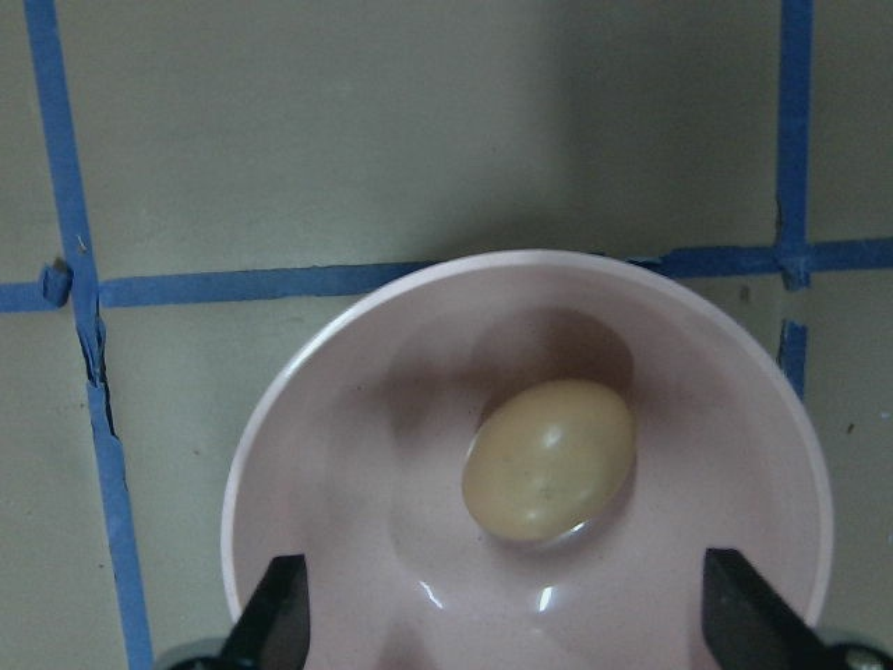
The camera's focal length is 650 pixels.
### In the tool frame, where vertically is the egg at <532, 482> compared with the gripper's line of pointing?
up 1.4 centimeters

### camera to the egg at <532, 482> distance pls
18.4 centimeters

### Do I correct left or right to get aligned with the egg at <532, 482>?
right

